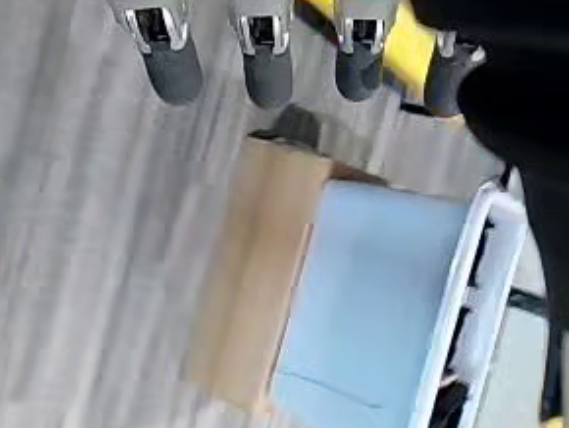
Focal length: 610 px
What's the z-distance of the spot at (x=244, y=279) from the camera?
90.6 cm.
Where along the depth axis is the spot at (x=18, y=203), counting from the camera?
66.7 cm.
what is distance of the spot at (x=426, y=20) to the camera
7.0 cm.
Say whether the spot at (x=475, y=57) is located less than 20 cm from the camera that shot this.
Yes.
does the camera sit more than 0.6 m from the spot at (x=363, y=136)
Yes.
